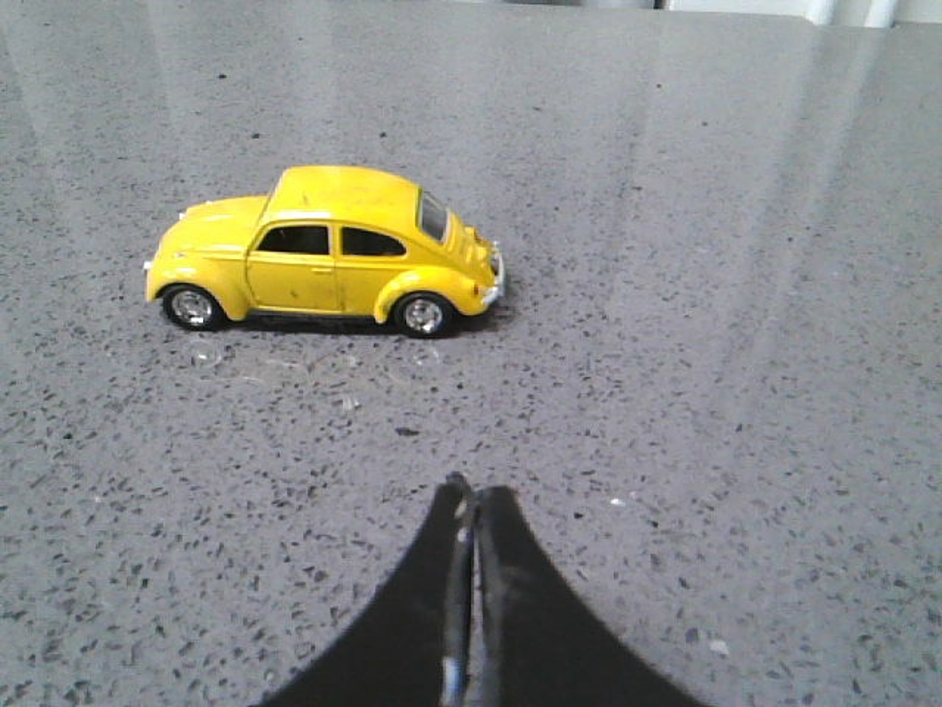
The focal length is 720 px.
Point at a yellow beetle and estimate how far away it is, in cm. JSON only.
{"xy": [345, 242], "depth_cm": 20.9}
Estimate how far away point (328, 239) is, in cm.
20.9
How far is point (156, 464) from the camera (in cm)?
17.9
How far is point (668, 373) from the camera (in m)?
0.216
